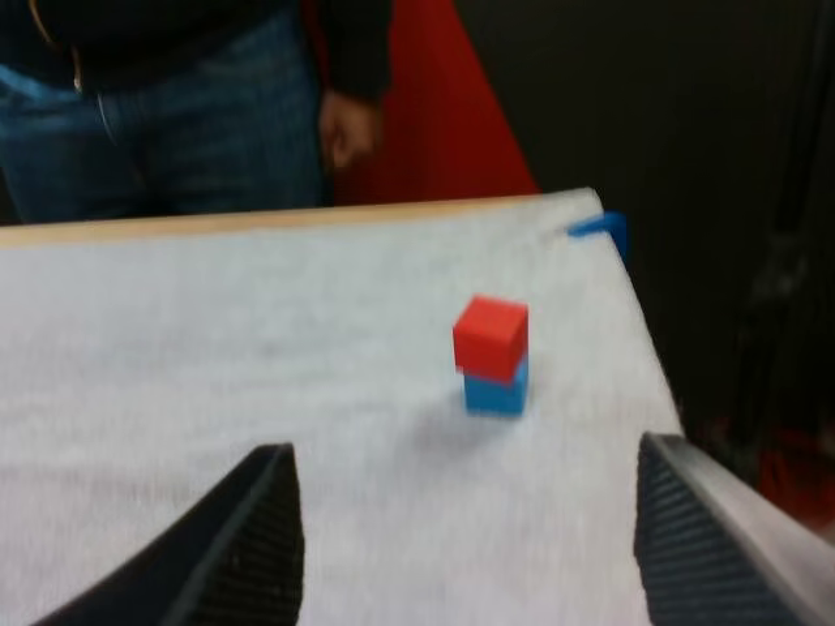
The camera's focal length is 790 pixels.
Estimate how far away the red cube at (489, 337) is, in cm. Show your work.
True span ≈ 5.3 cm
Endpoints: (480, 378), (499, 300)
Apparent span = √((499 - 480)² + (378 - 300)²) = 80 px
Depth = focal length · true span / apparent span = 790 · 5.3 / 80 = 52.3 cm
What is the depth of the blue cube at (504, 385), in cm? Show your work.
True span ≈ 4.2 cm
Endpoints: (465, 385), (527, 385)
Apparent span = 527 - 465 = 62 px
Depth = focal length · true span / apparent span = 790 · 4.2 / 62 = 53.5 cm
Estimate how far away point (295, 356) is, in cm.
62.0
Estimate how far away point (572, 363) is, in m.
0.592
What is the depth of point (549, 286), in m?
0.673
